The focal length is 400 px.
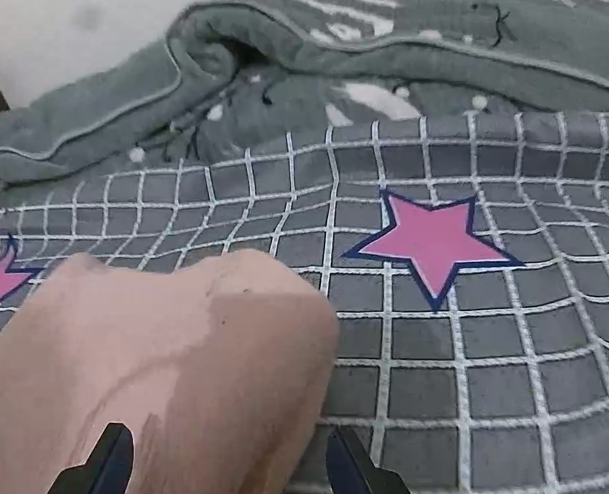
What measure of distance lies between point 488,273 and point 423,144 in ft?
0.441

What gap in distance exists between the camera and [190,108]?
17.00 inches

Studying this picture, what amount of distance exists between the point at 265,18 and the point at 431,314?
0.338 metres

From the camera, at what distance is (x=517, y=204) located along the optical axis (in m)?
0.311

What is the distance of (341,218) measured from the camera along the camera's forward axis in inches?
12.80

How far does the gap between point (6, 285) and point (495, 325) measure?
0.468 metres

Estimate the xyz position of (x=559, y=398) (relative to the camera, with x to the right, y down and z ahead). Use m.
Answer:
(0.135, 0.067, 0.167)

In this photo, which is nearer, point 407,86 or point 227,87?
point 407,86

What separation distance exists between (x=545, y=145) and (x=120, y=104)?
46.6 cm

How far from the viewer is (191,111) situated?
43.1cm

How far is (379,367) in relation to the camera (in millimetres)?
212

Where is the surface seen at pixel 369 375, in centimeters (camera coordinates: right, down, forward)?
(3.6, 6.8, 20.9)

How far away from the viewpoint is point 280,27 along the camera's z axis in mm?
387

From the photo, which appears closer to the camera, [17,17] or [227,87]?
[227,87]

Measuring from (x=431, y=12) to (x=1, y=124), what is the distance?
709 millimetres

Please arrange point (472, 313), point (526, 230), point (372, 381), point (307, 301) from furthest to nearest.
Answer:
point (526, 230) → point (472, 313) → point (372, 381) → point (307, 301)

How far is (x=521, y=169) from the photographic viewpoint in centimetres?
32.4

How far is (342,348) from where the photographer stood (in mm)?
228

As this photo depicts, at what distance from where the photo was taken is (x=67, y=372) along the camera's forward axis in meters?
0.164

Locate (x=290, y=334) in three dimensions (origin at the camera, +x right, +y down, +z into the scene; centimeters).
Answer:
(-0.5, 3.4, 15.5)

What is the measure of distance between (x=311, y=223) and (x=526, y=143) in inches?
8.06

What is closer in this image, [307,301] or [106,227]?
[307,301]

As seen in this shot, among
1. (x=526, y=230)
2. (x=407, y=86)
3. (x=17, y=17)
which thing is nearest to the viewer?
(x=526, y=230)
